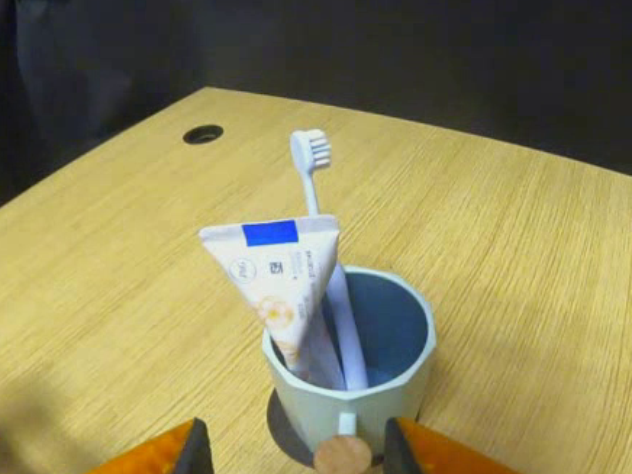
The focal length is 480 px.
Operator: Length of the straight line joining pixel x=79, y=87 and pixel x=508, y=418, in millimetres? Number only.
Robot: 762
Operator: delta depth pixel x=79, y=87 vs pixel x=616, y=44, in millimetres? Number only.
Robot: 310
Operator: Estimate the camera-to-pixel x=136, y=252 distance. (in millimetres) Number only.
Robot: 452
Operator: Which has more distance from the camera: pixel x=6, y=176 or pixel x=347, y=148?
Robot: pixel x=6, y=176
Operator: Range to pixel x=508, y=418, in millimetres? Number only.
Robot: 287
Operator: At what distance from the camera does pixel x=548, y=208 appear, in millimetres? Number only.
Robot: 446
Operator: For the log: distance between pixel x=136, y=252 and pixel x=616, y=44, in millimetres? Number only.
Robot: 539
